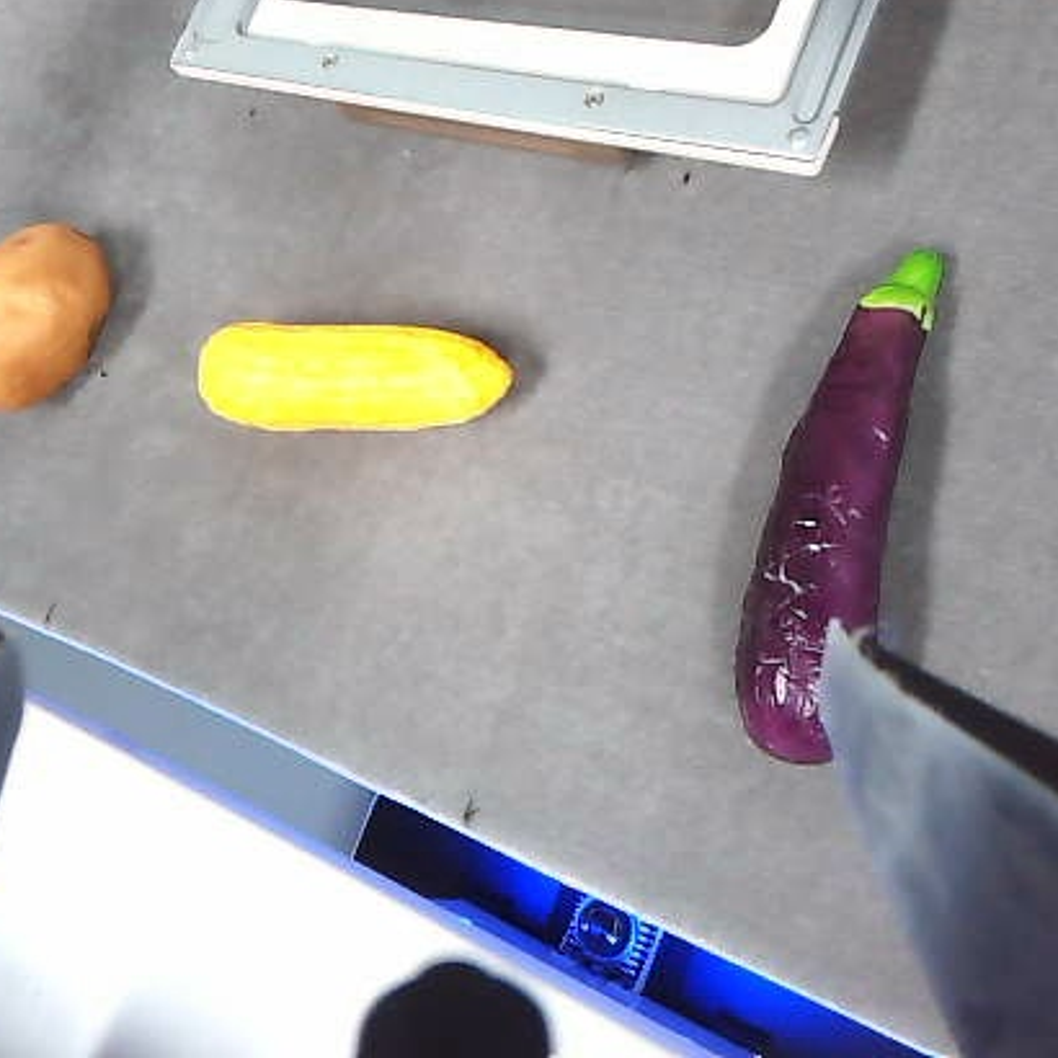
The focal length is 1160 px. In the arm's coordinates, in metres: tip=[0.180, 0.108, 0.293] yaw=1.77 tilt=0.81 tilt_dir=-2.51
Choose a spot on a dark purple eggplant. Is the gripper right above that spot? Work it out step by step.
Dark purple eggplant: pixel (837, 501)
Where the gripper would land: (792, 819)
Offset right in the image ≈ 0.027 m
Offset up in the image ≈ 0.090 m
Image right, in the arm's axes = (cos(yaw), sin(yaw)) = (cos(1.77), sin(1.77)) = (-0.198, 0.980)
Image up, in the arm's axes = (-sin(yaw), cos(yaw)) = (-0.980, -0.198)
Move = offset right * image right + offset up * image up = 0.027 * (-0.198, 0.980) + 0.090 * (-0.980, -0.198) = (-0.094, 0.009) m
New position = tip + move = (0.180, 0.108) + (-0.094, 0.009) = (0.086, 0.117) m
Distance to move = sqrt((-0.094)^2 + 0.009^2) = 0.094 m
Lined up (within 0.02 m)? 0.094 >= 0.02, so no
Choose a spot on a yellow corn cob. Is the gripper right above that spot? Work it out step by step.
Yellow corn cob: pixel (354, 372)
Where the gripper would land: (792, 819)
Offset right in the image ≈ -0.140 m
Offset up in the image ≈ 0.159 m
Image right, in the arm's axes = (cos(yaw), sin(yaw)) = (cos(1.77), sin(1.77)) = (-0.198, 0.980)
Image up, in the arm's axes = (-sin(yaw), cos(yaw)) = (-0.980, -0.198)
Move = offset right * image right + offset up * image up = -0.140 * (-0.198, 0.980) + 0.159 * (-0.980, -0.198) = (-0.128, -0.169) m
New position = tip + move = (0.180, 0.108) + (-0.128, -0.169) = (0.052, -0.061) m
Distance to move = sqrt((-0.128)^2 + (-0.169)^2) = 0.212 m
Lined up (within 0.02 m)? 0.212 >= 0.02, so no
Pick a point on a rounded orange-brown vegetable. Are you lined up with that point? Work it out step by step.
Rounded orange-brown vegetable: pixel (19, 313)
Where the gripper would land: (792, 819)
Offset right in the image ≈ -0.301 m
Offset up in the image ≈ 0.208 m
Image right, in the arm's axes = (cos(yaw), sin(yaw)) = (cos(1.77), sin(1.77)) = (-0.198, 0.980)
Image up, in the arm's axes = (-sin(yaw), cos(yaw)) = (-0.980, -0.198)
Move = offset right * image right + offset up * image up = -0.301 * (-0.198, 0.980) + 0.208 * (-0.980, -0.198) = (-0.144, -0.336) m
New position = tip + move = (0.180, 0.108) + (-0.144, -0.336) = (0.036, -0.228) m
Distance to move = sqrt((-0.144)^2 + (-0.336)^2) = 0.366 m
Lined up (within 0.02 m)? 0.366 >= 0.02, so no
